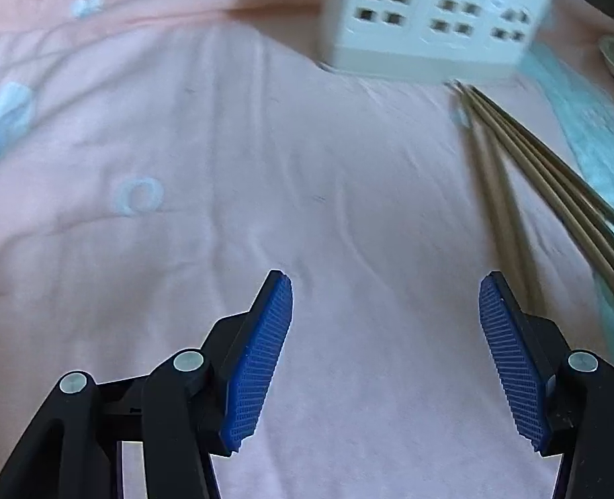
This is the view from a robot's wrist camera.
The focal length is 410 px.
Question: Work out how far the chopsticks at [543, 185] is from the holder at [436, 11]. (in inches)
Answer: 6.1 inches

Question: Would you say point [371, 484] or the holder at [436, 11] is farther from the camera?
Answer: The holder at [436, 11]

Question: Quick one: depth of the chopsticks at [543, 185] (inches)?
Answer: 9.8 inches

Question: What is the Euclidean distance between point [472, 121] and point [371, 484] (inches)?
Answer: 10.3 inches

Question: What's the camera depth reading for point [472, 121] (inches)?
Answer: 11.3 inches

Question: Estimate the depth separation of point [484, 210] relative to point [317, 283]. (in inches)
Answer: 1.5 inches

Question: So which is further, point [414, 71] or point [344, 158]?
Answer: Point [414, 71]

